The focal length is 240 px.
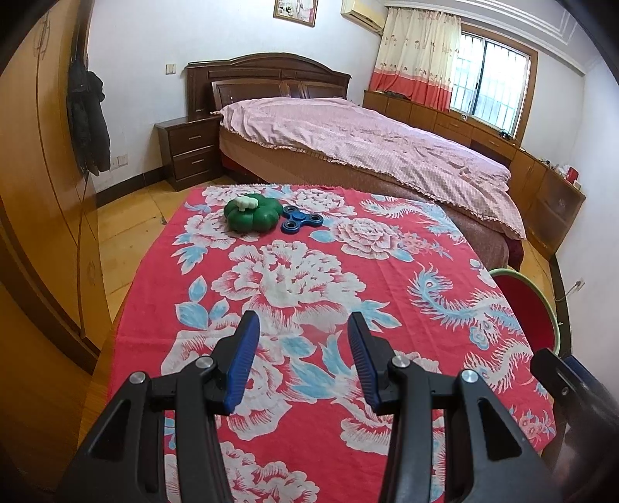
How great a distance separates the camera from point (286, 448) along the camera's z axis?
0.15 meters

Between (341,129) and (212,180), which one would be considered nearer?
(341,129)

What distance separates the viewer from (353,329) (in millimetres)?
111

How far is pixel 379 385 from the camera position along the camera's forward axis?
0.07 meters

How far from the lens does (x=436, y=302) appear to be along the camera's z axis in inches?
11.12

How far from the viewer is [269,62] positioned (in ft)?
5.56

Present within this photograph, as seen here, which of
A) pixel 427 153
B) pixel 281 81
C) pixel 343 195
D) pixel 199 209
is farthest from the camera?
pixel 281 81

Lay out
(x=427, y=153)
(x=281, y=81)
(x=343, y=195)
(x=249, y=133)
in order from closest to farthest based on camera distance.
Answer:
(x=343, y=195), (x=427, y=153), (x=249, y=133), (x=281, y=81)

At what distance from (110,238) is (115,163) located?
691mm

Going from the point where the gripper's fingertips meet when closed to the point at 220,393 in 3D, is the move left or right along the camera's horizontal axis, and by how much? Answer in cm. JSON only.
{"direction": "left", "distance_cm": 2.8}

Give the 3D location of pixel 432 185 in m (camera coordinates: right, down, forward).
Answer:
(0.490, -0.275, 0.806)

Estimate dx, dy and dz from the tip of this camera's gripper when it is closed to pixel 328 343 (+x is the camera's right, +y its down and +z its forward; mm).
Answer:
(22, 55, 101)

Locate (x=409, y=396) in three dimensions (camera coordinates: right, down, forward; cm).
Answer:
(3.2, 4.4, 6.0)

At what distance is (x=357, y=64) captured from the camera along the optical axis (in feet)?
7.99

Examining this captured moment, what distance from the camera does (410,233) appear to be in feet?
1.32

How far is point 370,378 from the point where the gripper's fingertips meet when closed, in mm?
60

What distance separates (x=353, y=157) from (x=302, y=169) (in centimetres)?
27.7

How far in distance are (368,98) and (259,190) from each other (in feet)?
11.28

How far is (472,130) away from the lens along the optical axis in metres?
2.13

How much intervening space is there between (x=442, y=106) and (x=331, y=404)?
3.62m

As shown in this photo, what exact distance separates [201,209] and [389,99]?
3.43 metres

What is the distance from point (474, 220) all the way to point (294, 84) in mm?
2201

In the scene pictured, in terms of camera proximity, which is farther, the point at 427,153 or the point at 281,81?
the point at 281,81

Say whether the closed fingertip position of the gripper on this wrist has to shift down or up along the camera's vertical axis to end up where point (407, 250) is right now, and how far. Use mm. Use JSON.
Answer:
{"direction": "up", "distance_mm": 44}

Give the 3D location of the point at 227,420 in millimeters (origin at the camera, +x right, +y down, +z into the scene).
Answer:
(-68, 141, 161)

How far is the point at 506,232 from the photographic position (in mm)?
631

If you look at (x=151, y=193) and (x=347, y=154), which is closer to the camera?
(x=347, y=154)
